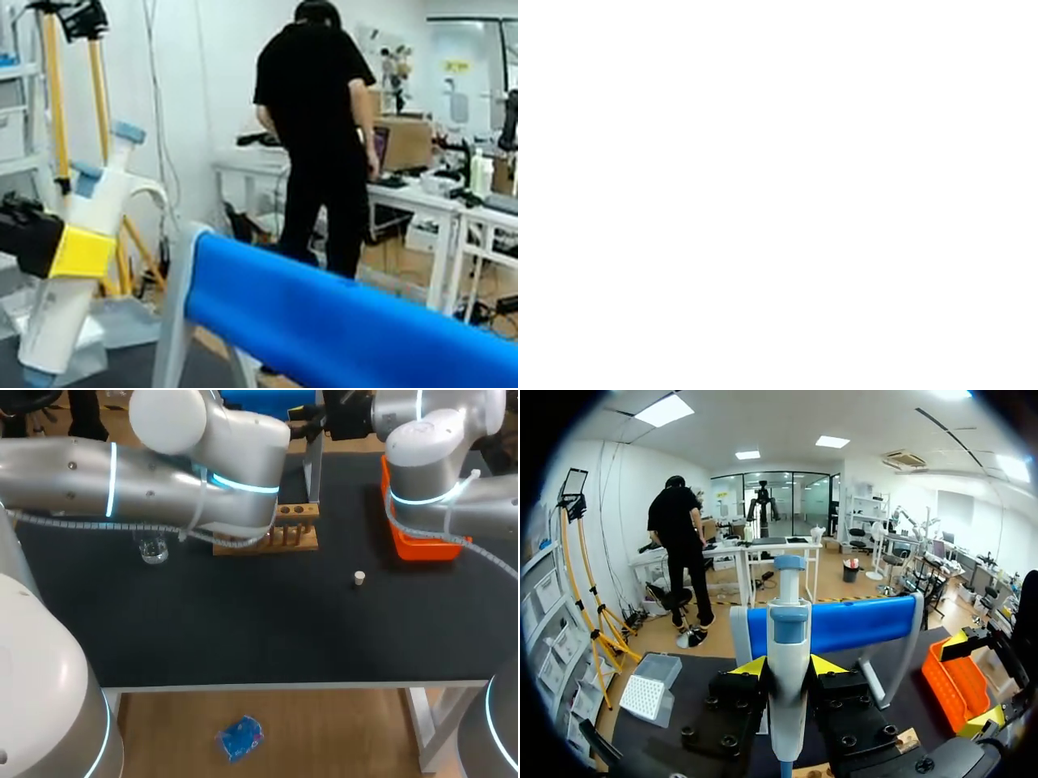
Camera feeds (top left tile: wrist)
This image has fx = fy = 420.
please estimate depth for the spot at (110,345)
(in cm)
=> about 54.9 centimetres
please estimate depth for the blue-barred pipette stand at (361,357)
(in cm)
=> about 20.9 centimetres
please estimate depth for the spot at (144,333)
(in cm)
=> about 59.0 centimetres
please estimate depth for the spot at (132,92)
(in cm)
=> about 247.2 centimetres
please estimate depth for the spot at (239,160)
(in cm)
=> about 240.9 centimetres
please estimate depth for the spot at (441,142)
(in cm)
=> about 365.7 centimetres
